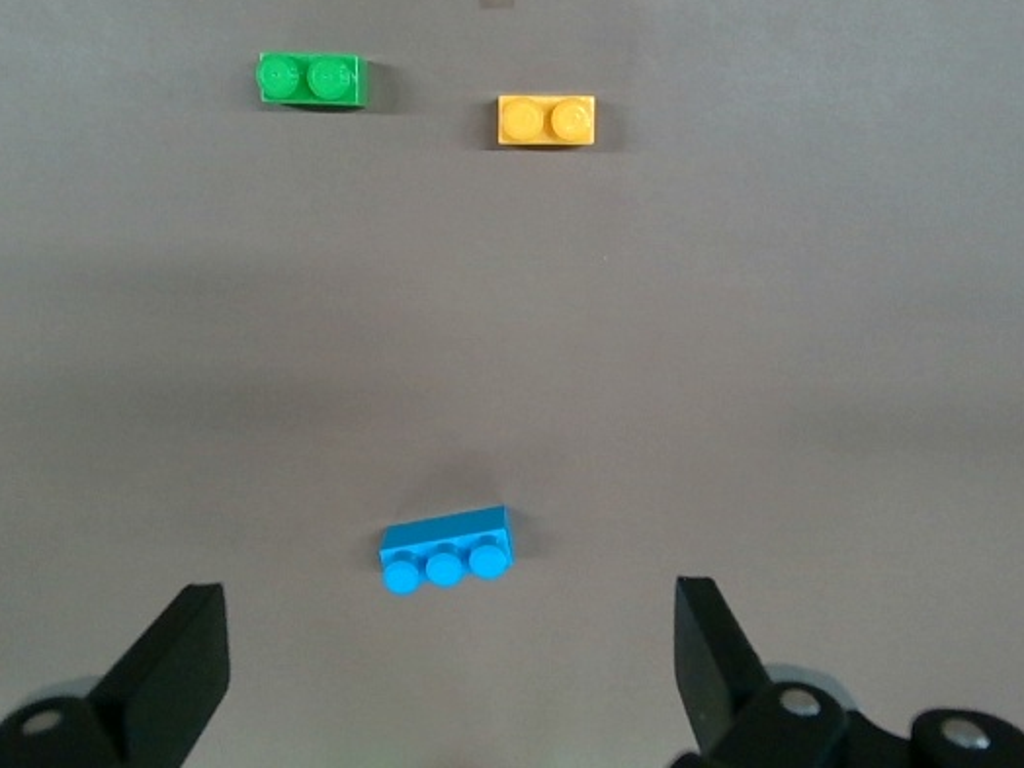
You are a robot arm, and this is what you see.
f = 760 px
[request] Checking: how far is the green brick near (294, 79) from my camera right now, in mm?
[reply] 473 mm from the camera.
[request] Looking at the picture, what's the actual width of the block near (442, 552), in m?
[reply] About 0.054 m, judging by the image.
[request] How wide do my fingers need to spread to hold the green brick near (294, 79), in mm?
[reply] Roughly 32 mm.
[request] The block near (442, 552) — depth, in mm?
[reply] That's 548 mm.
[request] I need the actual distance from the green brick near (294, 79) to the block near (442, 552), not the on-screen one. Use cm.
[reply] About 34.0 cm, straight-line.
